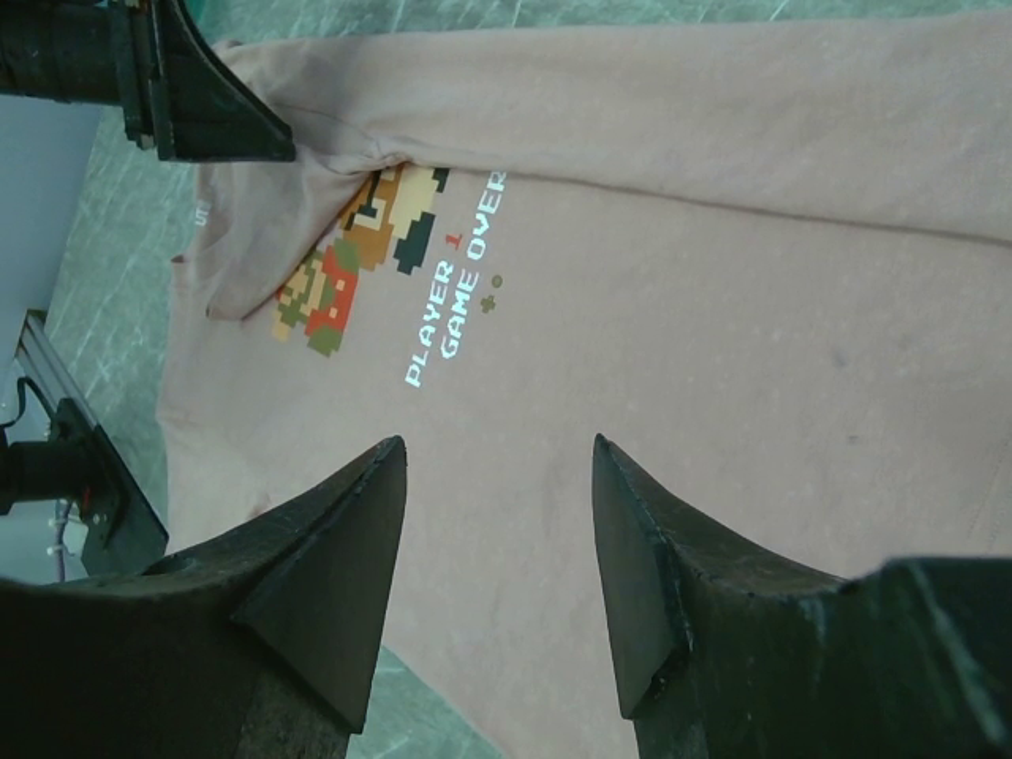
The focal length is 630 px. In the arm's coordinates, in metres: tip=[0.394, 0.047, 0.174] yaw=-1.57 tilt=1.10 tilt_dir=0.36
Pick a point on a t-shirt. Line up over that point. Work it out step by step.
T-shirt: at (707, 245)
Going straight down, the gripper lands at: (716, 448)
Offset right in the image ≈ 0.000 m
Offset up in the image ≈ 0.093 m
Image right, in the arm's axes = (cos(yaw), sin(yaw)) = (cos(-1.57), sin(-1.57)) = (0.001, -1.000)
Image up, in the arm's axes = (-sin(yaw), cos(yaw)) = (1.000, 0.001)
Move = offset right × image right + offset up × image up = 0.000 × (0.001, -1.000) + 0.093 × (1.000, 0.001) = (0.093, 0.000) m
New position = tip + move = (0.394, 0.047) + (0.093, 0.000) = (0.487, 0.047) m
Length of the move = √(0.093² + 0.000²) = 0.093 m
Lined up before the move (within 0.02 m)? 0.093 ≥ 0.02, so no
